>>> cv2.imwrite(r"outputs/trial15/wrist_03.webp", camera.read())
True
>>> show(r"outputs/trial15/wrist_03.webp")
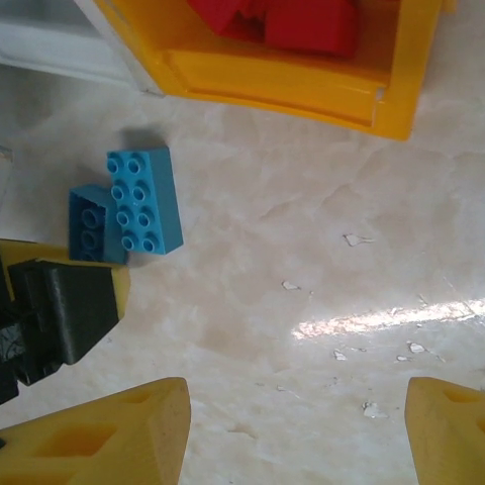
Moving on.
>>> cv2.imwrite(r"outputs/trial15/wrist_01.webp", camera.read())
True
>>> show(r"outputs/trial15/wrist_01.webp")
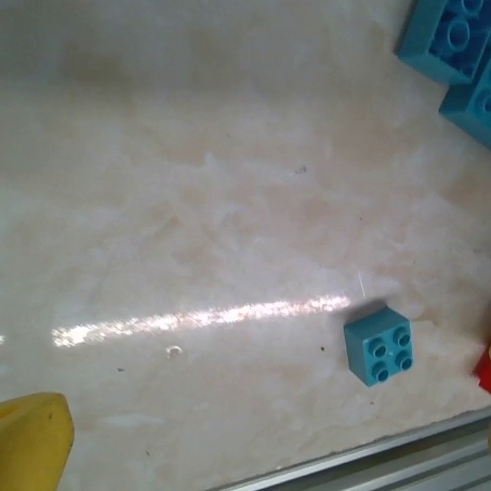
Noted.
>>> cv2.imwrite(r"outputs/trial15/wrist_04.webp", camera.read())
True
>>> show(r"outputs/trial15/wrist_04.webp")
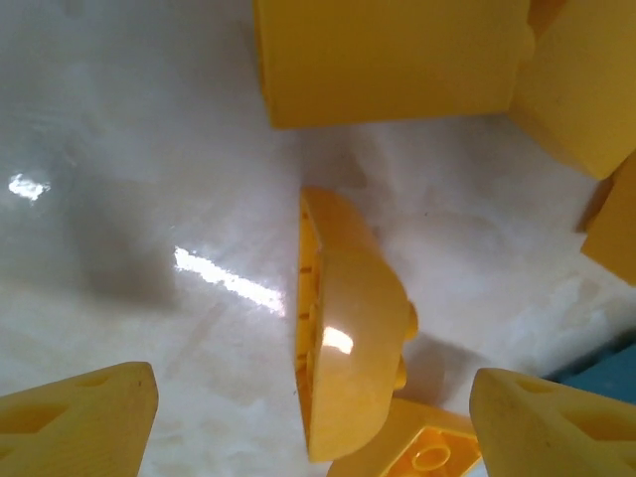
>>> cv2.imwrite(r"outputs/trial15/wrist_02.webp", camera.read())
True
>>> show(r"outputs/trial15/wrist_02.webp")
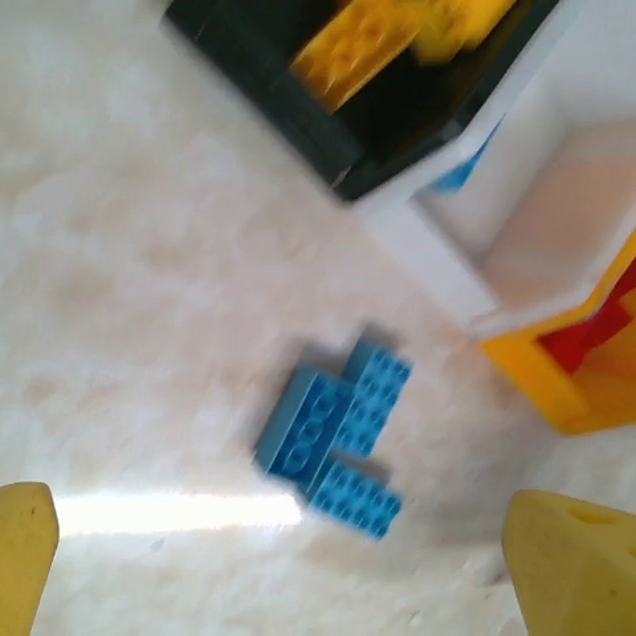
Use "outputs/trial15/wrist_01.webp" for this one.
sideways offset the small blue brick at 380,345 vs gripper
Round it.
2 inches to the right.
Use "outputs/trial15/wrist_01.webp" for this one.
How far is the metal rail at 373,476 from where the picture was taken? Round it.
12 inches.
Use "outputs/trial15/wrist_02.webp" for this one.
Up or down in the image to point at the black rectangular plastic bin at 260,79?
Up.
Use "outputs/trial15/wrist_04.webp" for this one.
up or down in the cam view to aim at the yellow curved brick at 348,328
Up.
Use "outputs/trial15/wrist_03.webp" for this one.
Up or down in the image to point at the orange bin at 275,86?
Up.
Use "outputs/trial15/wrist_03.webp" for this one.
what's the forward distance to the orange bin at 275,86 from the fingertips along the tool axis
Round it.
4 inches.
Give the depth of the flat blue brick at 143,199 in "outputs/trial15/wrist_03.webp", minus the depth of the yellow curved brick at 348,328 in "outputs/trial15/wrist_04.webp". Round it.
6 inches.
